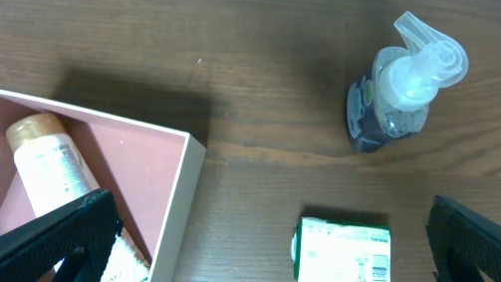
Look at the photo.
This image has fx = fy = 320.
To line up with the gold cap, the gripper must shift left.
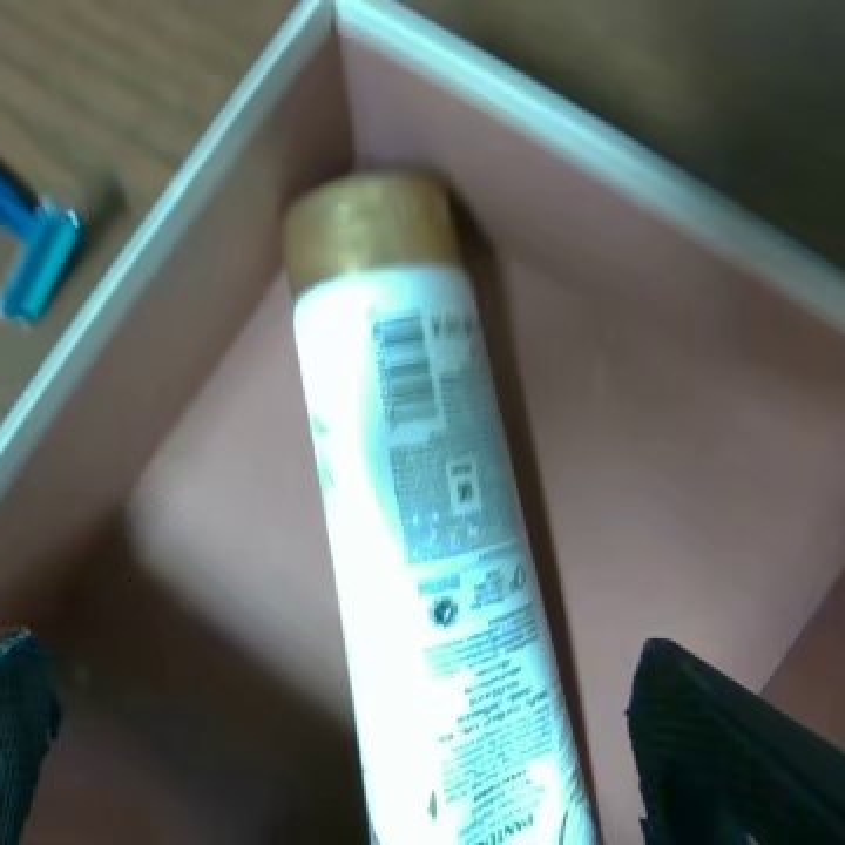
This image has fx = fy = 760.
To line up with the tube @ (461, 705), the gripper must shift right.
